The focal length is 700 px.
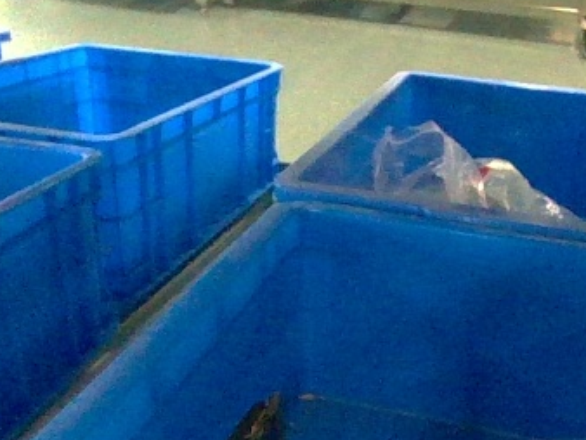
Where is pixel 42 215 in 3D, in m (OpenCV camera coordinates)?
(-0.175, -0.002, 0.517)

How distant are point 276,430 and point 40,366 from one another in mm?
482

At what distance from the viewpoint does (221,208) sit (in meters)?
0.841

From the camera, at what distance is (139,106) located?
1046 mm

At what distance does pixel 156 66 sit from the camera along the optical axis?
1.013m

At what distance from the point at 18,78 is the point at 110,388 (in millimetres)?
748

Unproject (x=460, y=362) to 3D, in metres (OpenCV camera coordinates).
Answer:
(0.118, 0.101, 0.480)

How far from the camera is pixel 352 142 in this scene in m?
0.671

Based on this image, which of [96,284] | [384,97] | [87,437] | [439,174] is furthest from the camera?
[384,97]

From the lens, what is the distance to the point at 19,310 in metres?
0.505

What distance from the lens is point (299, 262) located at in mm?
490

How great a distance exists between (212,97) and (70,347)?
325mm

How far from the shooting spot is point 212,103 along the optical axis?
780 mm

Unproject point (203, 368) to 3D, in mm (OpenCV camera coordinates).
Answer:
(-46, 77, 366)

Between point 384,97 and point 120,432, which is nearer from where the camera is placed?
point 120,432

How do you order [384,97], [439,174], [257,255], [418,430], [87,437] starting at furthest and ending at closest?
[384,97] → [439,174] → [418,430] → [257,255] → [87,437]

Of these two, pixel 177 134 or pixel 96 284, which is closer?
pixel 96 284

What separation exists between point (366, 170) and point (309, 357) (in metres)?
0.257

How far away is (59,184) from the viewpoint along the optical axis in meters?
0.533

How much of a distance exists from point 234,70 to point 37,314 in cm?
54.3

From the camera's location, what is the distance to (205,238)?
0.804 m

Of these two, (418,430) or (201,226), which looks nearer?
(418,430)

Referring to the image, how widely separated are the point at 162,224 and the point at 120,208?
0.077 metres
